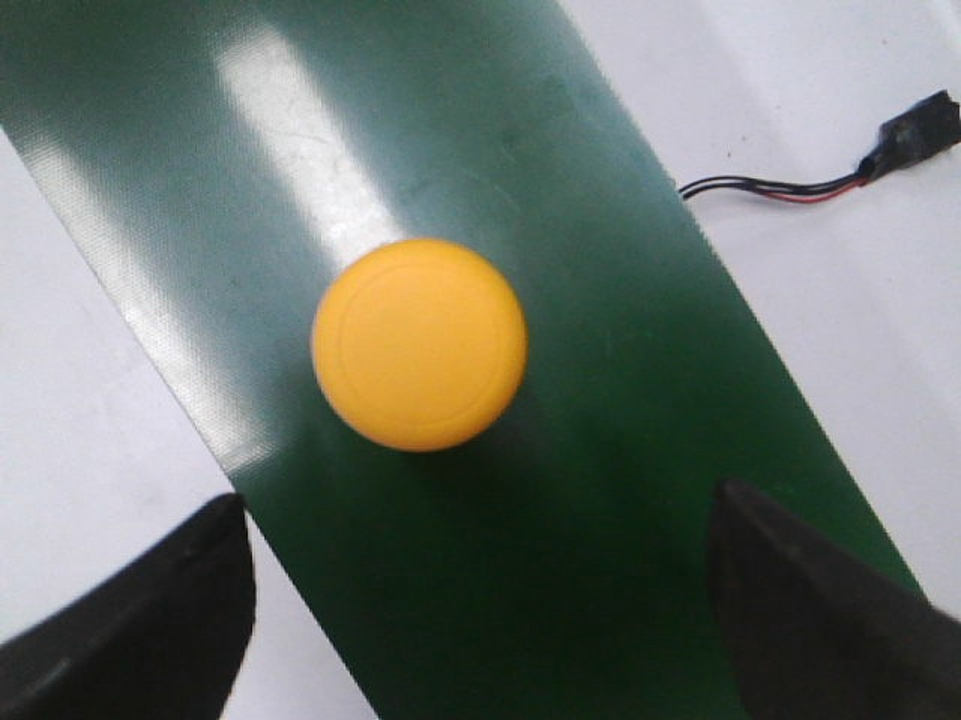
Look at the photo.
A grasp on the yellow button located at (418, 345) requires a jaw opening of about 1.4 inches.
The yellow button located at (418, 345) is at a depth of 4.7 inches.
